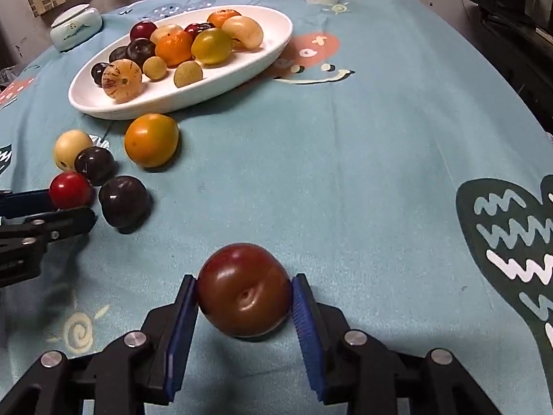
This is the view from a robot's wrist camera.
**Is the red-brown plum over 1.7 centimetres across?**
yes

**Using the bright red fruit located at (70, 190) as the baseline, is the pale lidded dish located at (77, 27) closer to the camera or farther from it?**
farther

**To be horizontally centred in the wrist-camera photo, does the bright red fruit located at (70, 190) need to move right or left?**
right

